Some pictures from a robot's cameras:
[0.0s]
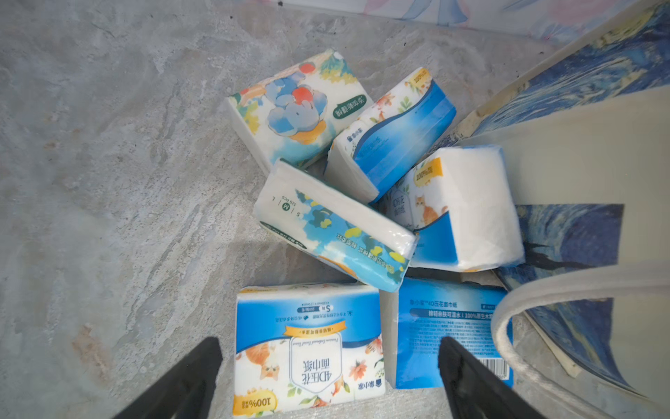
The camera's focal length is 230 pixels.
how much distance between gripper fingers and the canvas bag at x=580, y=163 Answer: ~0.203 metres
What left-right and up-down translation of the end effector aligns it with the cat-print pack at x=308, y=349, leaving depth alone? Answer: Left 0.019 metres and down 0.098 metres
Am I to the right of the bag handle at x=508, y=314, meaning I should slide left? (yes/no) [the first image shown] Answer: No
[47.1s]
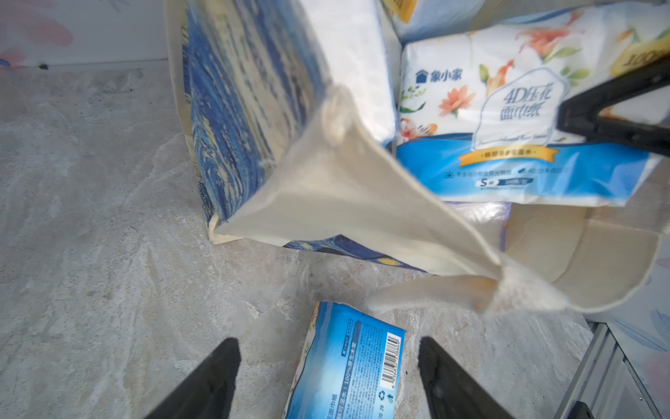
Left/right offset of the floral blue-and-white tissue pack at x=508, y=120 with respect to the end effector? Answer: Right 0.098 metres
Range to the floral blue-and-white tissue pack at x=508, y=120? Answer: ~0.129 metres
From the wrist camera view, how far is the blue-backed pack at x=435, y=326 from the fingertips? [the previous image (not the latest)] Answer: ~0.172 metres
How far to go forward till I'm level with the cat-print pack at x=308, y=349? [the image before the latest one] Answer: ~0.066 metres
